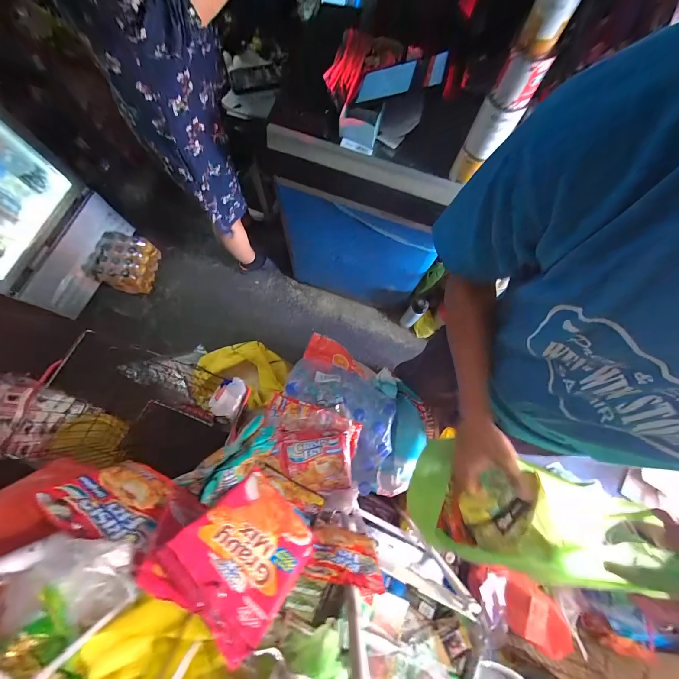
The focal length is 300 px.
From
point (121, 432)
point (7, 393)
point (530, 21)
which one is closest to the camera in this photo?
point (530, 21)

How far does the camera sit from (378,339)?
1.426 m

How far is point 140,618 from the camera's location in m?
0.227

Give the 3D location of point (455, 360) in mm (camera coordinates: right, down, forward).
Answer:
(178, 33, 455)

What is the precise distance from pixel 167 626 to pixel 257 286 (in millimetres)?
1354

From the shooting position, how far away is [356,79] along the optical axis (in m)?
0.694

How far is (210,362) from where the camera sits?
37.06 inches

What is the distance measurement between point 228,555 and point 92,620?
0.322 ft

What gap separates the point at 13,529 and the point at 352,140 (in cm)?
82.1

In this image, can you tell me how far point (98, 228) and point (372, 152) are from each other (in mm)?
1489

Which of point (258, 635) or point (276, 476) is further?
point (276, 476)

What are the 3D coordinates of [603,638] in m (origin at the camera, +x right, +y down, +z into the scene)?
(0.805, 0.912, 0.905)

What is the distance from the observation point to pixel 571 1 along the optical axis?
393mm

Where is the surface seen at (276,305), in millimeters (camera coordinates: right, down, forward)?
(-317, -171, 1489)

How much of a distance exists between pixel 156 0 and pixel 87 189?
3.983 feet

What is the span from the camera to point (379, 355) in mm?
1392

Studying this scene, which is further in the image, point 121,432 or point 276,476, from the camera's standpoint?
point 121,432

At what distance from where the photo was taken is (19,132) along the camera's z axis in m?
1.097

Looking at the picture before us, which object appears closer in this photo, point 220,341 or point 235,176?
point 235,176

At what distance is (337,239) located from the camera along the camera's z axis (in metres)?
1.005

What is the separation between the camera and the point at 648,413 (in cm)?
27.3

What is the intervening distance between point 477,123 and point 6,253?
1635 mm

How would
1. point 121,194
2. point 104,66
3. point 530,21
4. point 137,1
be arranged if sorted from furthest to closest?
point 121,194, point 104,66, point 137,1, point 530,21
